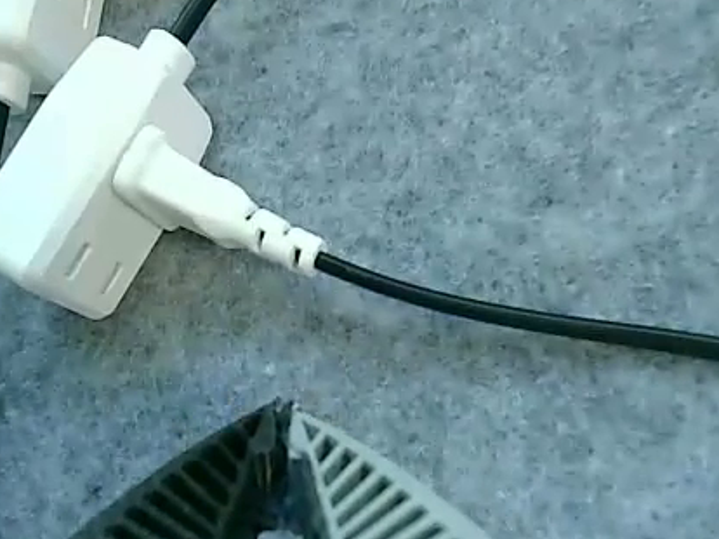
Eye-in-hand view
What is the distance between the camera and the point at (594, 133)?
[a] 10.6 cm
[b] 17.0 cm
b
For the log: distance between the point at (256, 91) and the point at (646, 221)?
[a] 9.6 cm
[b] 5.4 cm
a
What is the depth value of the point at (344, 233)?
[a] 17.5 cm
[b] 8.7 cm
a
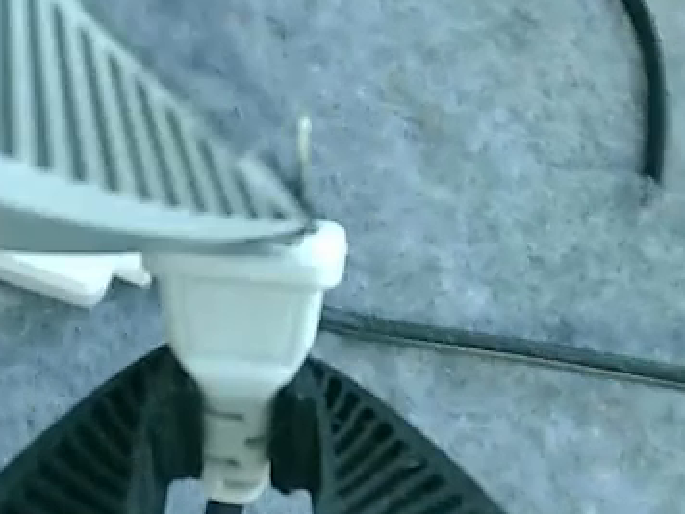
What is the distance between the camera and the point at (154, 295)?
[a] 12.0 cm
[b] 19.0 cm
b
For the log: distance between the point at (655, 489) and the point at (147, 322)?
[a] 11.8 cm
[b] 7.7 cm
a
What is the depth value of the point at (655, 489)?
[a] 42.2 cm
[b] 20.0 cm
b
